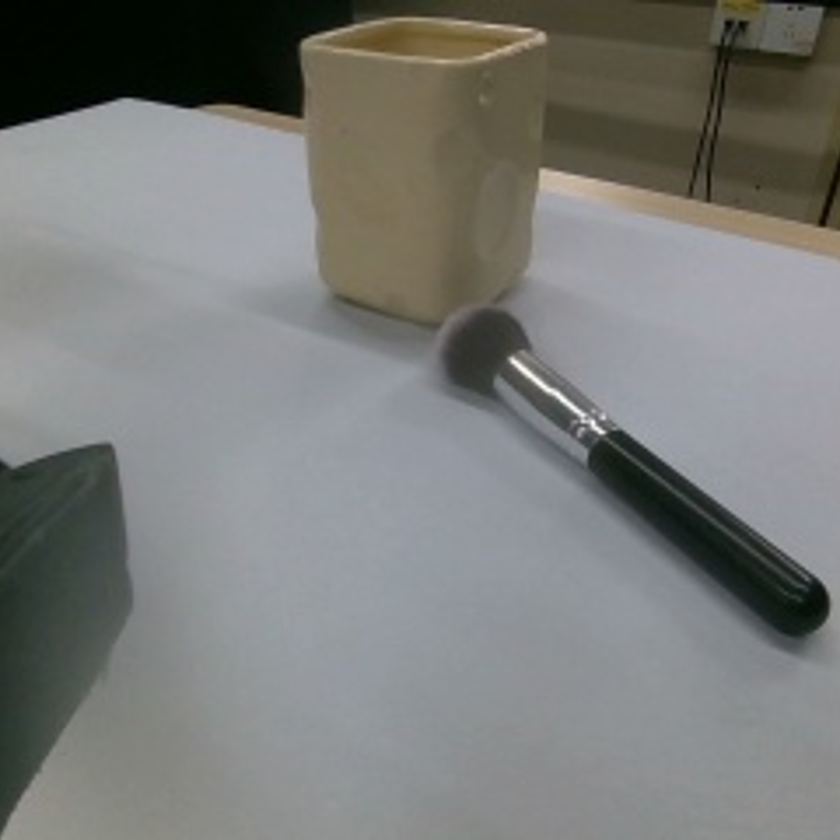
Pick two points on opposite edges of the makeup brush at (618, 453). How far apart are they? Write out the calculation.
Actual size ≈ 15.7 cm
Edge pixels: (448, 323), (829, 615)
Apparent size = √((829 - 448)² + (615 - 323)²) = 480 px
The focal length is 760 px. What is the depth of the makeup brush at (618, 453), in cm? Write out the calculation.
Distance from the camera = focal length · actual size / apparent size = 760 · 15.7 / 480 = 24.9 cm
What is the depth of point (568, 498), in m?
0.241
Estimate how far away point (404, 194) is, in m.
0.294
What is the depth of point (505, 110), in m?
0.287
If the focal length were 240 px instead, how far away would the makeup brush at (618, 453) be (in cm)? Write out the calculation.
Distance from the camera = focal length · actual size / apparent size = 240 · 15.7 / 480 = 7.8 cm
